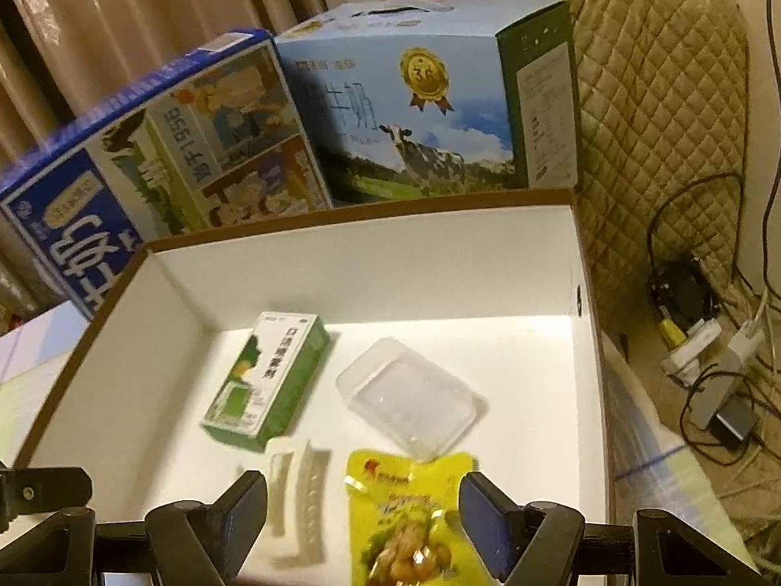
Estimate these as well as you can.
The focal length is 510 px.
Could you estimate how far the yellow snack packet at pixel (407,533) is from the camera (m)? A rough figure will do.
0.28 metres
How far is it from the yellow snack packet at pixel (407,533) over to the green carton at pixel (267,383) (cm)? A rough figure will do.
16 centimetres
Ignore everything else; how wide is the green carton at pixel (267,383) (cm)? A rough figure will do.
6 centimetres
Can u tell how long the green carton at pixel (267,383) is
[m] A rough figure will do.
0.12 metres
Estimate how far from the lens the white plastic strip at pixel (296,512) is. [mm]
320 millimetres
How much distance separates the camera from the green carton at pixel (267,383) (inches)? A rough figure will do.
15 inches
